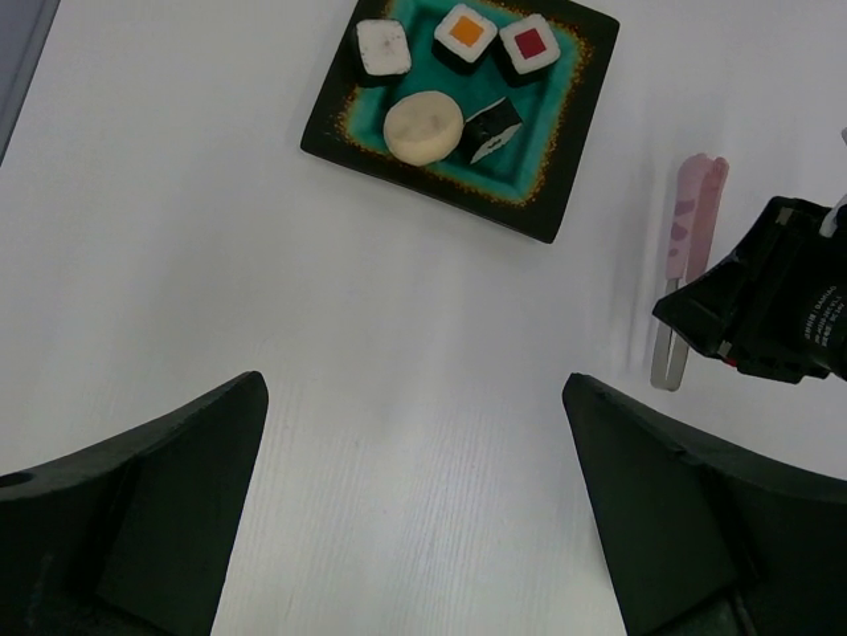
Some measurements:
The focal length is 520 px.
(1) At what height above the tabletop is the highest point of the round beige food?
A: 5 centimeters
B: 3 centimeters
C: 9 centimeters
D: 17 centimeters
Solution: A
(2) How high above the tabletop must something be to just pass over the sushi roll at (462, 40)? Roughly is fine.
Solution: 3 centimeters
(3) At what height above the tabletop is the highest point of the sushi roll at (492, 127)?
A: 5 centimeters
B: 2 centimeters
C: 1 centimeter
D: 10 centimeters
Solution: A
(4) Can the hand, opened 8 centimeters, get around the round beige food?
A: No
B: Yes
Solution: B
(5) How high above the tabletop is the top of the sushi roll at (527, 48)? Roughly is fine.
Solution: 3 centimeters
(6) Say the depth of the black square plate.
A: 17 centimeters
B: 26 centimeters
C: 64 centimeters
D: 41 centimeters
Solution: D
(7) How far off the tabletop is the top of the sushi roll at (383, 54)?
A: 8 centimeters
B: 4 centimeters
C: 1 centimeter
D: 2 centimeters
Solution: B
